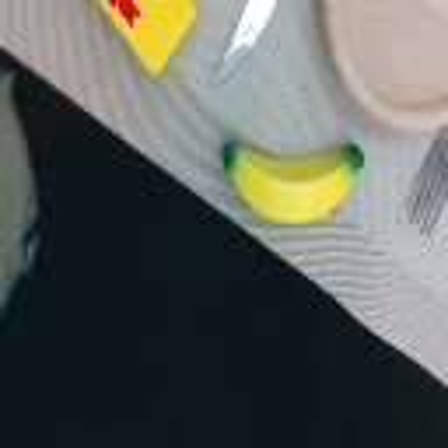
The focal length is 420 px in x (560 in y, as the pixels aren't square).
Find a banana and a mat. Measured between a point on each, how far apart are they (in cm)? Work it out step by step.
Banana: pixel (292, 180), depth ≈ 28.0 cm
Mat: pixel (176, 124), depth ≈ 27.7 cm
Difference in the image plane ≈ 8.0 cm
Depth difference = 28.0 - 27.7 = 0.3 cm
Straight-line distance = √(difference in the image plane² + depth difference²) = √(8.0² + 0.3²) = 8.0 cm
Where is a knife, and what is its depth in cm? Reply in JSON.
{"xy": [246, 43], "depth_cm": 26.1}
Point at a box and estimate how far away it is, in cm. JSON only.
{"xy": [145, 26], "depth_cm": 24.9}
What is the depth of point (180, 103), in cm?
27.3
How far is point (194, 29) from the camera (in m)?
0.258
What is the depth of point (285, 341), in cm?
32.7
